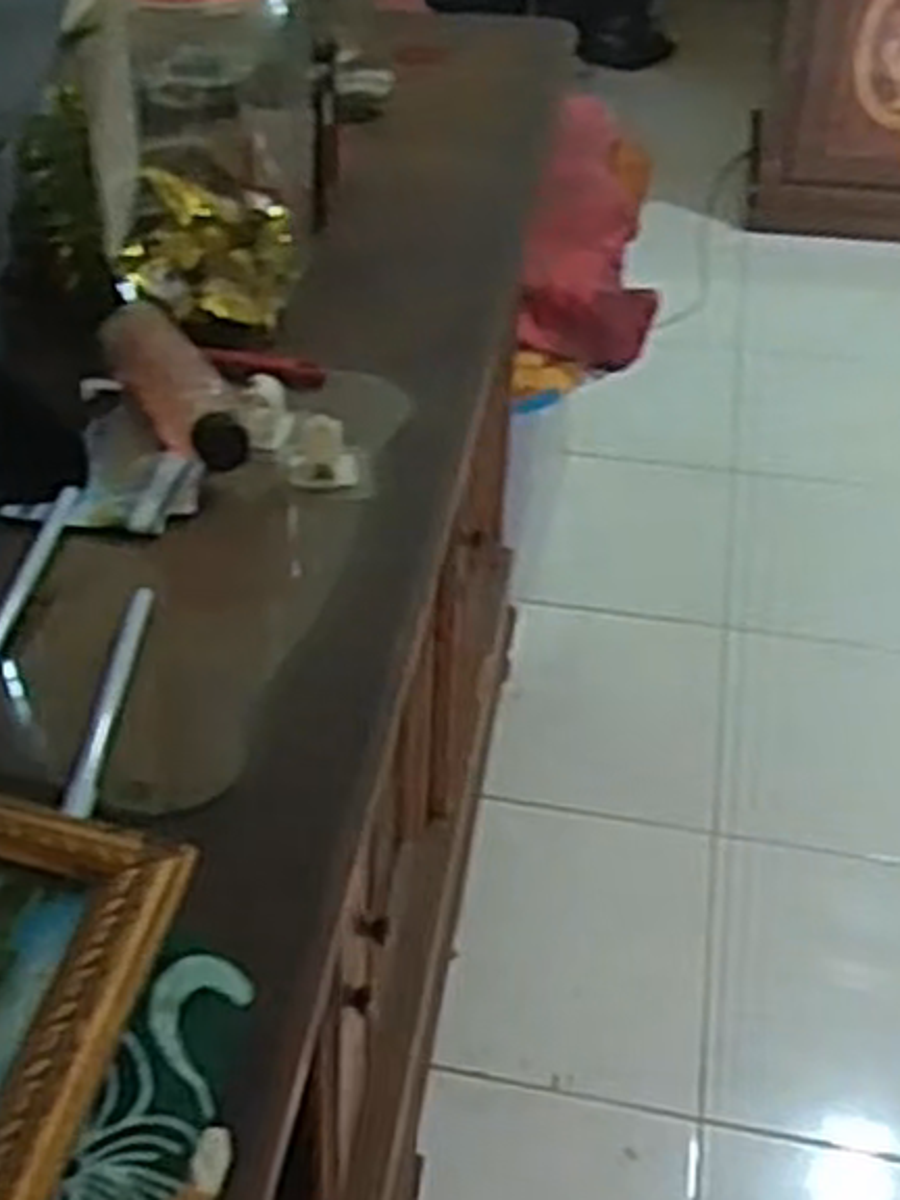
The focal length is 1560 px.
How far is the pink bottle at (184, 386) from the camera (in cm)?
94.1
